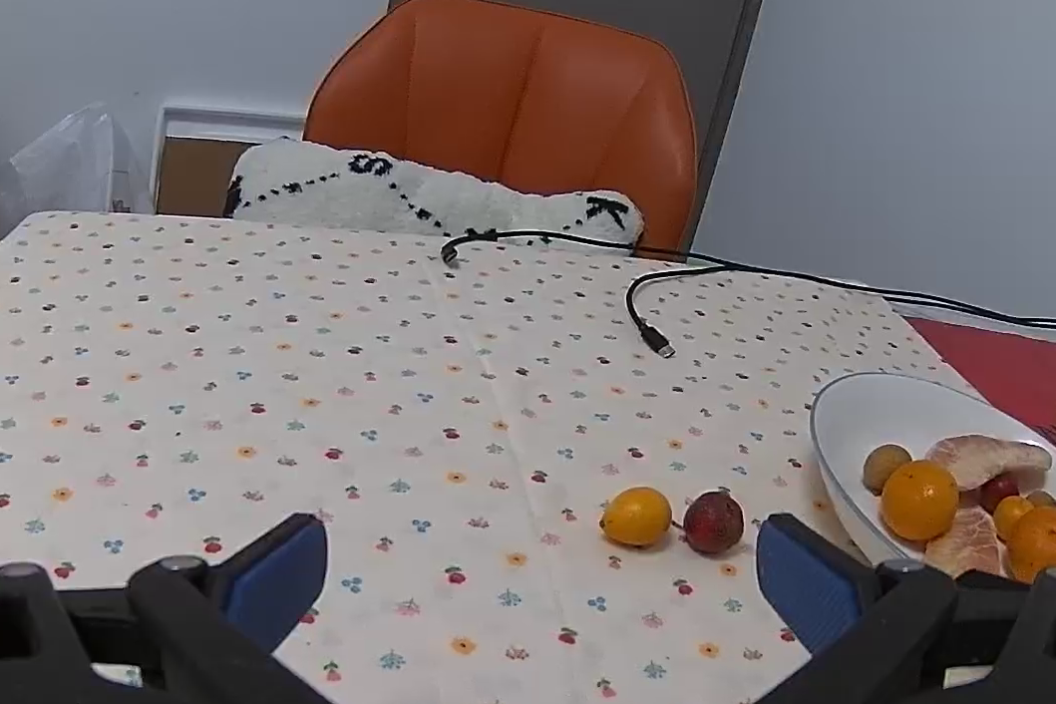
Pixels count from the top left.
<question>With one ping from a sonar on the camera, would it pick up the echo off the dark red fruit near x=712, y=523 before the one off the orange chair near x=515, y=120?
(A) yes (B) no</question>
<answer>(A)</answer>
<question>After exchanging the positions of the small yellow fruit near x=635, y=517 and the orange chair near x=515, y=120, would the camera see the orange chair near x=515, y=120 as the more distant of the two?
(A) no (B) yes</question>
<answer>(A)</answer>
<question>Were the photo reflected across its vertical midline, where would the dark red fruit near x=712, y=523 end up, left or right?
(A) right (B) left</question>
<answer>(B)</answer>
